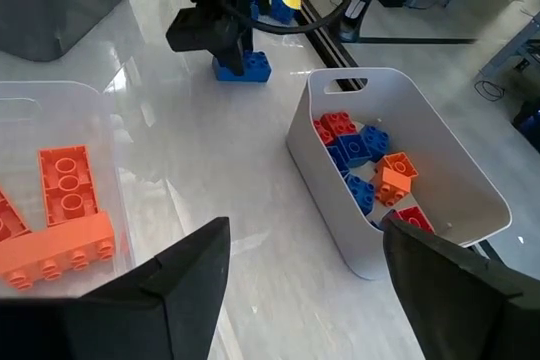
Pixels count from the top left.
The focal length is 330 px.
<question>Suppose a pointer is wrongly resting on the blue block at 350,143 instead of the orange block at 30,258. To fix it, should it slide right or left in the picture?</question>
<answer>left</answer>
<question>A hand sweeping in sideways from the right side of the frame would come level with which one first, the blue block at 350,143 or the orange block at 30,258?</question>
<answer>the blue block</answer>
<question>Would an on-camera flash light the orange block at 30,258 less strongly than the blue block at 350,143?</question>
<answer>no</answer>
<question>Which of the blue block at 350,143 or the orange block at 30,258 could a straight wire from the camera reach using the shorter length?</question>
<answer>the orange block</answer>
